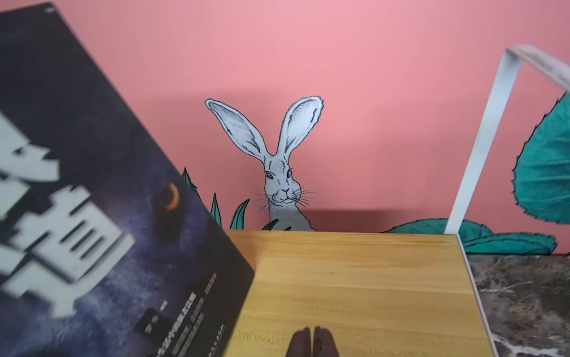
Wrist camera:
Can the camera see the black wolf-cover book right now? Yes.
